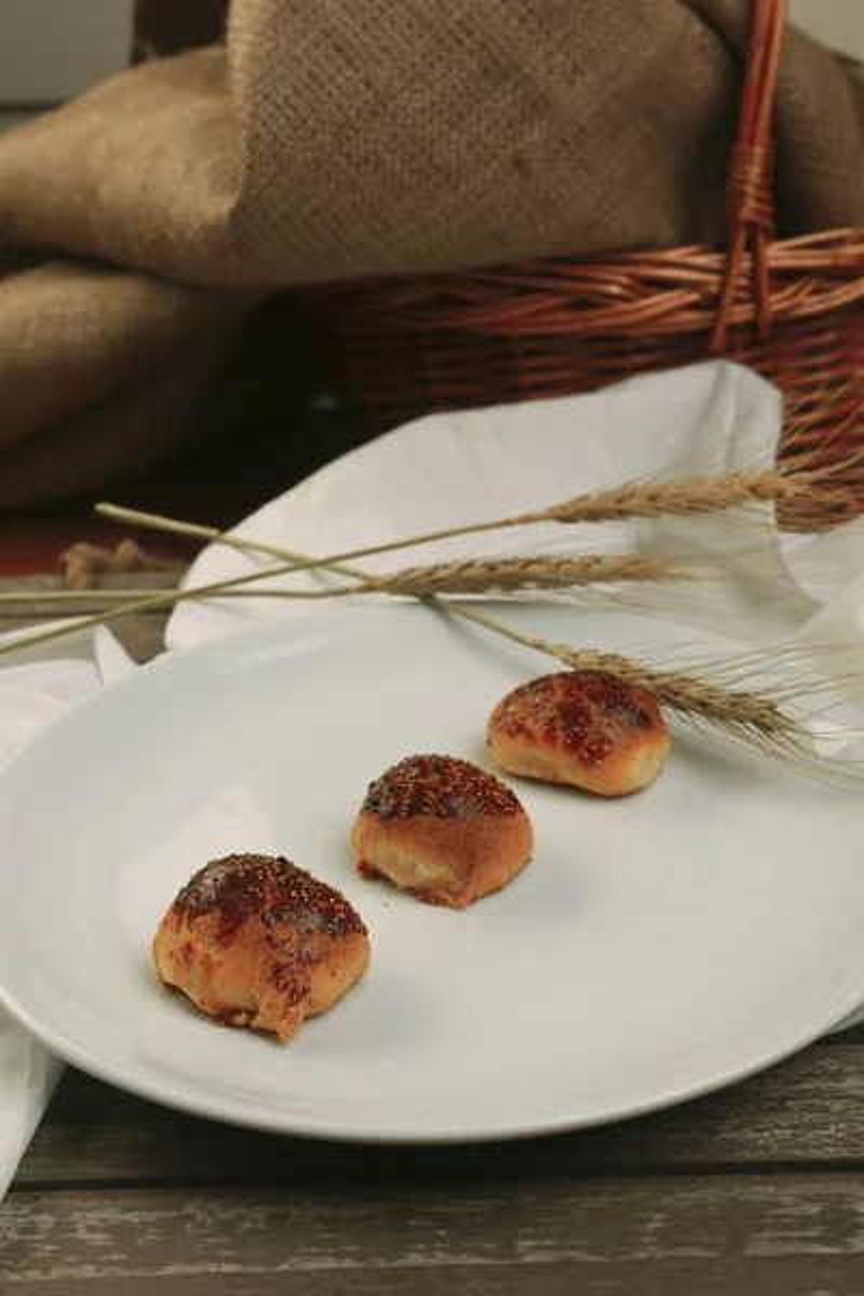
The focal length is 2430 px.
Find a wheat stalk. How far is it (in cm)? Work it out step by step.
Location: (519, 575)
Edges: (342, 588), (679, 567)
Size in pixels = sqrt((679 - 342)^2 + (588 - 567)^2) = 338 px
Physical size ≈ 12.9 cm
Depth = focal length * physical size / size in pixels = 2430 * 12.9 / 338 = 92.7 cm
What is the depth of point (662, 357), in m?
1.111
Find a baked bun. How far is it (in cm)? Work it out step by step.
Location: (260, 942)
Edges: (158, 929), (368, 957)
Size in pixels = sqrt((368 - 158)^2 + (957 - 929)^2) = 212 px
Physical size ≈ 6.1 cm
Depth = focal length * physical size / size in pixels = 2430 * 6.1 / 212 = 69.9 cm
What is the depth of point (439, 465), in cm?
106.2
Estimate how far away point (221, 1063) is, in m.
0.682
